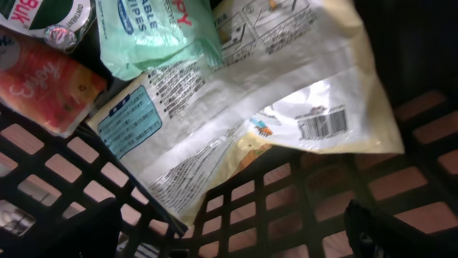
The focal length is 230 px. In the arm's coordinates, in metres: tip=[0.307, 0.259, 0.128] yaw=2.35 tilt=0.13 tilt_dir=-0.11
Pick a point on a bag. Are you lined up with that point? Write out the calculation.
Bag: pixel (158, 33)
Spot straight below the gripper: (240, 125)
Offset right in the image ≈ -0.041 m
Offset up in the image ≈ 0.059 m
Image right, in the arm's axes = (cos(yaw), sin(yaw)) = (cos(2.35), sin(2.35)) = (-0.703, 0.711)
Image up, in the arm's axes = (-sin(yaw), cos(yaw)) = (-0.711, -0.703)
Move = offset right × image right + offset up × image up = -0.041 × (-0.703, 0.711) + 0.059 × (-0.711, -0.703) = (-0.013, -0.071) m
New position = tip + move = (0.307, 0.259) + (-0.013, -0.071) = (0.294, 0.188) m
Distance to move = √((-0.013)² + (-0.071)²) = 0.072 m
Lined up (within 0.02 m)? 0.072 ≥ 0.02, so no
